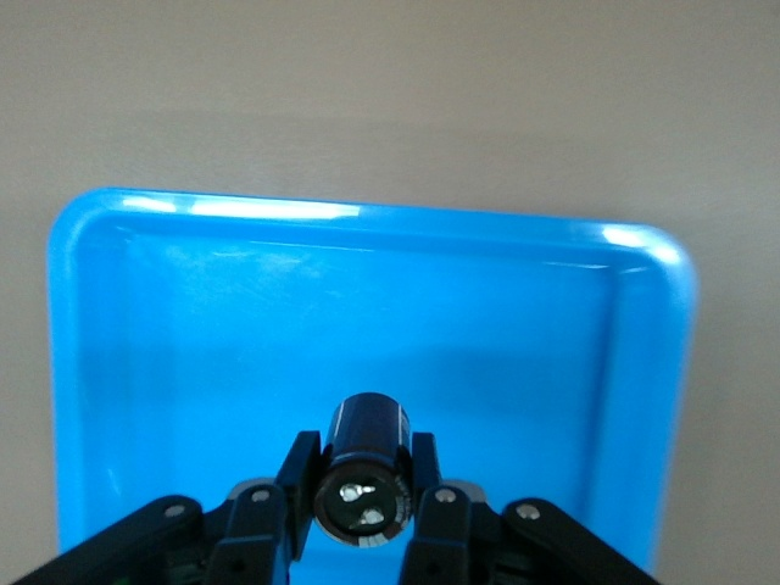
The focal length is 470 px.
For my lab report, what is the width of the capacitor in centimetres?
2.5 cm.
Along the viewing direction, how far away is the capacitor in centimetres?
13.2 cm.
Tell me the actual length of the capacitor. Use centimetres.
5.1 cm.
